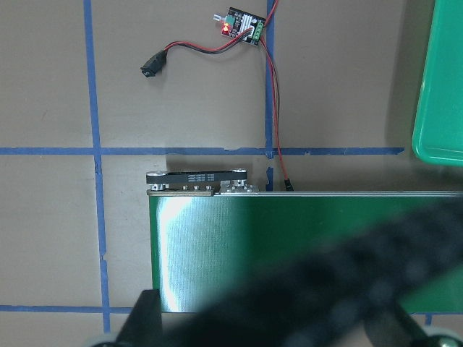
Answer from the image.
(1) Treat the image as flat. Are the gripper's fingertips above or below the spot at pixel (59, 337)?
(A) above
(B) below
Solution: A
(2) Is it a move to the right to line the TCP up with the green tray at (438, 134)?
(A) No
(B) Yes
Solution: B
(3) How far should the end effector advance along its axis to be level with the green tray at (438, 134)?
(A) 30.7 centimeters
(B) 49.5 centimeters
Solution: A
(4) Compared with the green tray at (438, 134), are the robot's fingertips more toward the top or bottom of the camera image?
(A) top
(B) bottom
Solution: B
